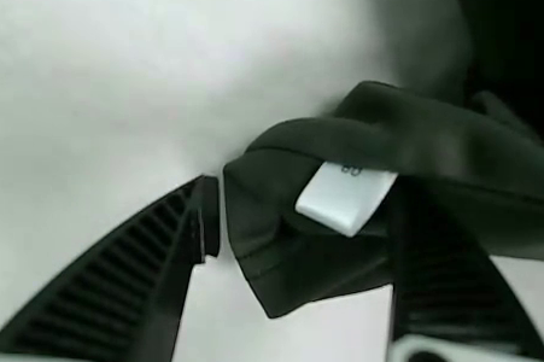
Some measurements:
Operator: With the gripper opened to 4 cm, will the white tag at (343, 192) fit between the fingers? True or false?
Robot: true
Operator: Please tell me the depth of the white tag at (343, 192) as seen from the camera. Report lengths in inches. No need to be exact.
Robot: 5 in
